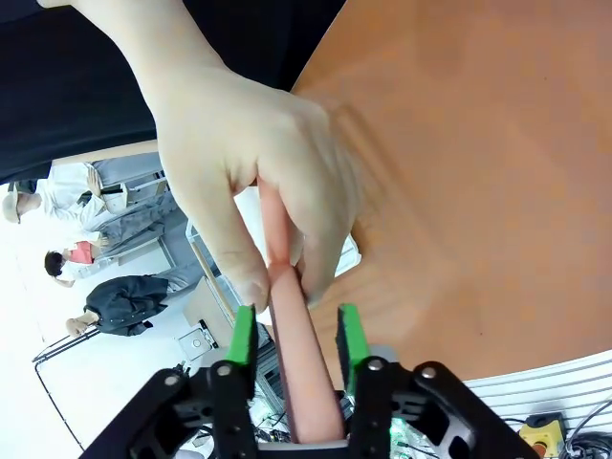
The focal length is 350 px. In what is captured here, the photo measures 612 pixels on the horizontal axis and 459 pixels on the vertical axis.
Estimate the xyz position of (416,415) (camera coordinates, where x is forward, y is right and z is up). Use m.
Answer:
(0.099, 0.036, -0.059)

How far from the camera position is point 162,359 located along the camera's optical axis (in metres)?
3.070

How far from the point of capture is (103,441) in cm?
7.2

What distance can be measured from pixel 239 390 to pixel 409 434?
0.943 m

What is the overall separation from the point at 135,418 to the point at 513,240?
44.1 cm

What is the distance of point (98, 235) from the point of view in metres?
2.990

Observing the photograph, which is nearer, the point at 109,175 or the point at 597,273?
the point at 597,273

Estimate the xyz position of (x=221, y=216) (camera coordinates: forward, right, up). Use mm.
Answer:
(177, -44, 10)

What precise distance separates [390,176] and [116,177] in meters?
1.935

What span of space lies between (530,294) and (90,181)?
212.4 centimetres

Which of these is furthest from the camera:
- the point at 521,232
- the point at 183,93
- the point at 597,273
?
the point at 521,232

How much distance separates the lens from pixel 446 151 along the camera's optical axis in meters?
0.422

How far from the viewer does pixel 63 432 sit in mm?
2395

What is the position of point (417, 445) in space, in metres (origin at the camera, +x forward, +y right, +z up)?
(0.823, 0.316, -0.595)

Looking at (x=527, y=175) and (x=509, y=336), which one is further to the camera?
(x=509, y=336)

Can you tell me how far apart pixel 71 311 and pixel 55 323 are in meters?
0.226

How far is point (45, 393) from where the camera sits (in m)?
2.469

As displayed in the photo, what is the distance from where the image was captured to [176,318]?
128.10 inches

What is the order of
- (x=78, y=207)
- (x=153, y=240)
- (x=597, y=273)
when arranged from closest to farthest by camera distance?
(x=597, y=273), (x=78, y=207), (x=153, y=240)

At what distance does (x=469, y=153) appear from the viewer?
1.301 ft

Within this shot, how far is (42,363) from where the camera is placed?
2541 millimetres

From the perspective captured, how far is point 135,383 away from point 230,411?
11.554ft

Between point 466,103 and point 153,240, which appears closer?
point 466,103
